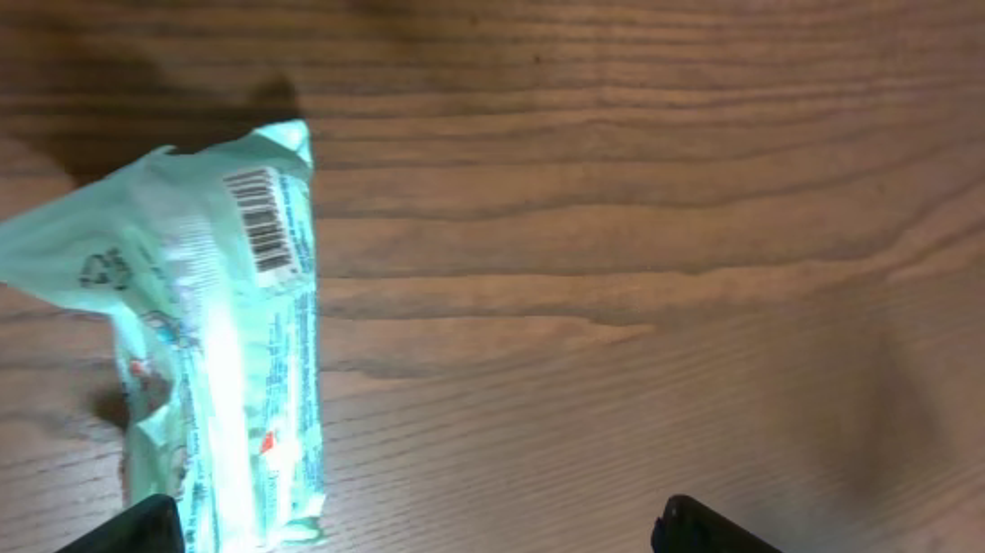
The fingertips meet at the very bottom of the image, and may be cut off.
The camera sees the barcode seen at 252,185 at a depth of 131 millimetres.
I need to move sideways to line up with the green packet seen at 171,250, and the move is 48 millimetres to the left.
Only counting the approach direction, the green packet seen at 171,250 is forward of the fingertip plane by 41 millimetres.
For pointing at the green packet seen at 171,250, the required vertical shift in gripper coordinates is up.
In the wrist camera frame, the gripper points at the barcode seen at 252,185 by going up.
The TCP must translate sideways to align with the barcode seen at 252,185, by 36 millimetres to the left.
